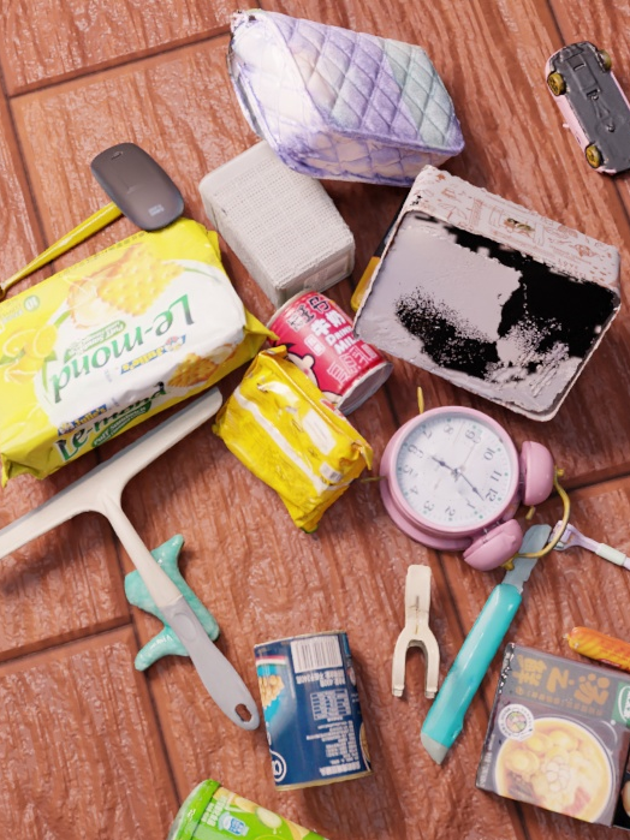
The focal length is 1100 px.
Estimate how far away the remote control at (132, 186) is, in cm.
95.3
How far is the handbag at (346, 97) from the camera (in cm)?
90.2
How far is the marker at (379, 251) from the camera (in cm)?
95.5
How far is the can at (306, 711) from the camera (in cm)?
84.1
